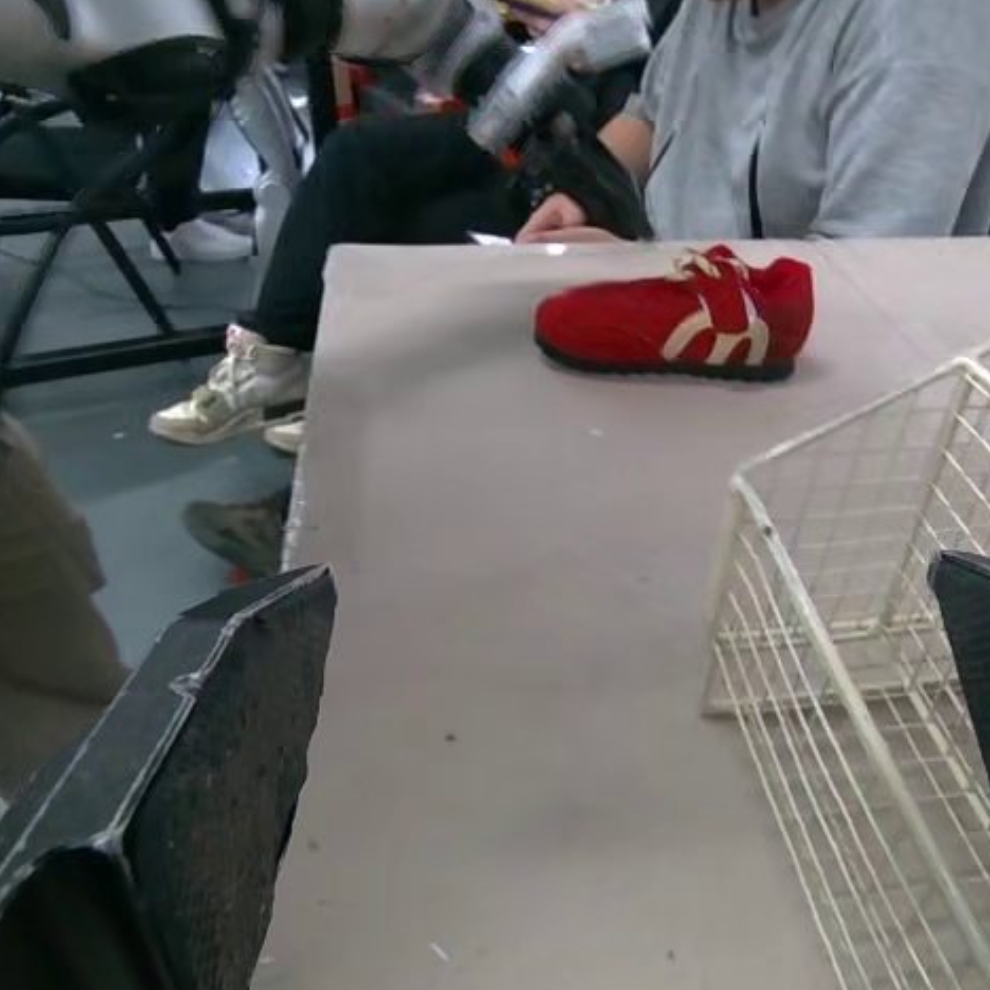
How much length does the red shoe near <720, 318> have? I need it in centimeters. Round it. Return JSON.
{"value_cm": 16}
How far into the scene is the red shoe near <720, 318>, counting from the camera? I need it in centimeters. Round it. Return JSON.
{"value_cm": 47}
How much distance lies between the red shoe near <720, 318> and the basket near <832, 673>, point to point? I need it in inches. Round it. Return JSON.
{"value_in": 12}
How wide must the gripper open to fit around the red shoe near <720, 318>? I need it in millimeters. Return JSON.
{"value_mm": 65}
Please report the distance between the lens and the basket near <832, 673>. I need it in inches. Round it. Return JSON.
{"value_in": 8}
